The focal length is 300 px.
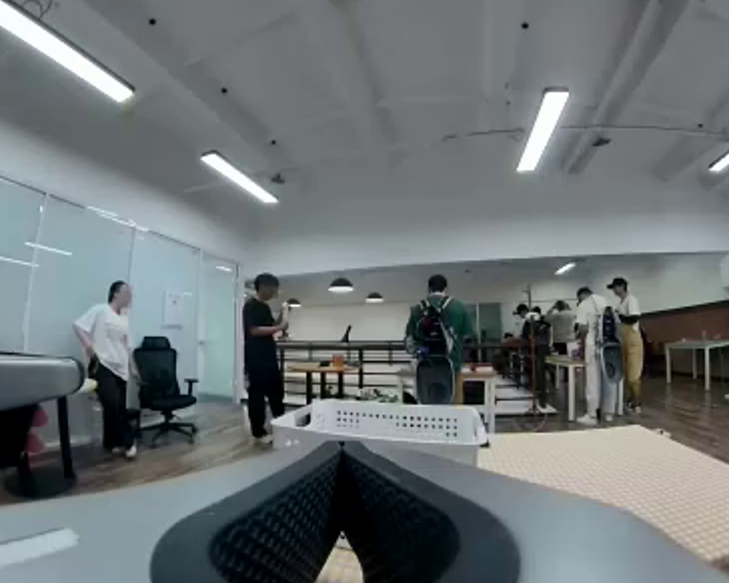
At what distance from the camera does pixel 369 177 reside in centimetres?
444.5

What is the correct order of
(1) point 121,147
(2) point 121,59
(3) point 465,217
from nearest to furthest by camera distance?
(2) point 121,59 → (1) point 121,147 → (3) point 465,217

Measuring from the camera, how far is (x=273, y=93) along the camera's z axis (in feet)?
9.066

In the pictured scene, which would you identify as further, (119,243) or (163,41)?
(119,243)

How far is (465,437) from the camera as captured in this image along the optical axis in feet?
1.982

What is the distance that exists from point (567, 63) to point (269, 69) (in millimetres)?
2827

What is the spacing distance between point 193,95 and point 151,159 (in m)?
1.125

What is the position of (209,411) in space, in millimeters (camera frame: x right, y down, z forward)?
(-2096, 1650, 3677)

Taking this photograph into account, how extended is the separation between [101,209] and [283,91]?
7.580ft

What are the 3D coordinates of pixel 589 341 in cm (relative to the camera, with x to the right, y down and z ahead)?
(258.8, 57.2, 305.2)

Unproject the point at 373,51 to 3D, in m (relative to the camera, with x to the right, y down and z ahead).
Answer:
(0.110, -2.191, 2.341)

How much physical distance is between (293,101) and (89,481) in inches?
154.33

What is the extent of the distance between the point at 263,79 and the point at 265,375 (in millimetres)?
2972

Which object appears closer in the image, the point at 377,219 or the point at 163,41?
the point at 163,41

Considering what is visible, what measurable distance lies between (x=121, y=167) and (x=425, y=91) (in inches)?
136.74

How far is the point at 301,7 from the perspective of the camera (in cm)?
185.0

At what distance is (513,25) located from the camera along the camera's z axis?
6.285ft

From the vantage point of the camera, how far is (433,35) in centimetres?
215.0

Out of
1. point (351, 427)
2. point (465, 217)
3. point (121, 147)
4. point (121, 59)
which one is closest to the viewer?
point (351, 427)

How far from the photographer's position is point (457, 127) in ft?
10.891

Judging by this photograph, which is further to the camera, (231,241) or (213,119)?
(231,241)

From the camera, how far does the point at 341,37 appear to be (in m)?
2.178

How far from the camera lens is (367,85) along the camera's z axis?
275.3 cm
